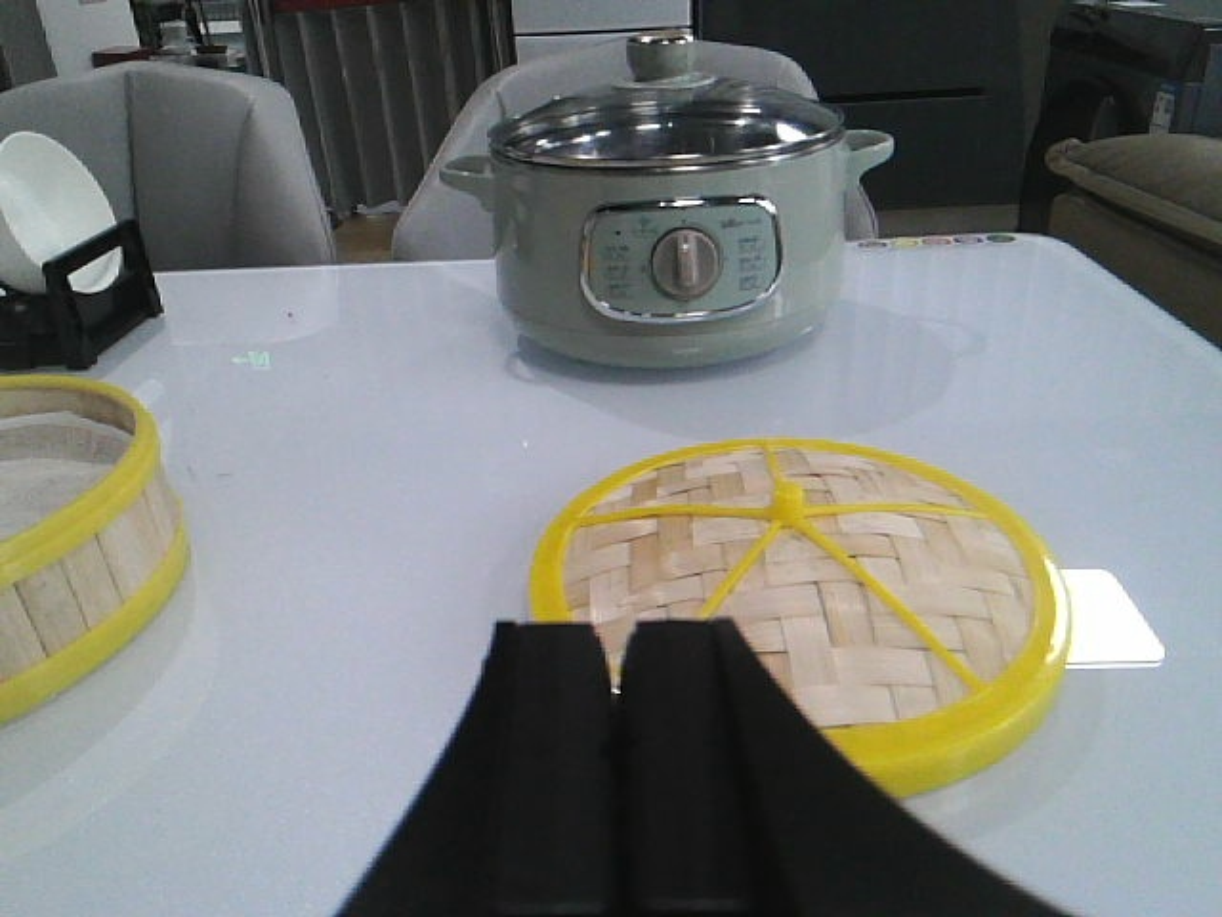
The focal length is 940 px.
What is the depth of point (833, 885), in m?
0.066
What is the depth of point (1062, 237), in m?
1.589
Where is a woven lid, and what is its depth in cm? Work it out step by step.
Pixel: (802, 572)
Endpoints: (591, 490), (1053, 690)
Size in pixels = √((1053 − 591)² + (690 − 490)²) = 503 px
Actual size ≈ 21.3 cm
Distance = focal length × actual size / size in pixels = 940 × 21.3 / 503 = 39.8 cm
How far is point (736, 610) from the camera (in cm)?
35.2
